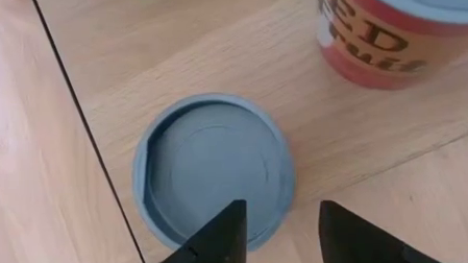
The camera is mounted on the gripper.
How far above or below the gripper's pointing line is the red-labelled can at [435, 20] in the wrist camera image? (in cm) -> 5.7 centimetres up
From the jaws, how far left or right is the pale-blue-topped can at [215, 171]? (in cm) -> 2.6 centimetres to the left
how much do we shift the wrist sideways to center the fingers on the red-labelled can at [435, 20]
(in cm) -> 2.7 centimetres to the right
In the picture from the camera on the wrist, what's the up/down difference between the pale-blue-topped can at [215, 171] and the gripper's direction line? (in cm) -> 0.5 centimetres up
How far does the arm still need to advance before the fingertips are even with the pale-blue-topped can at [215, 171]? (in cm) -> 2.3 centimetres
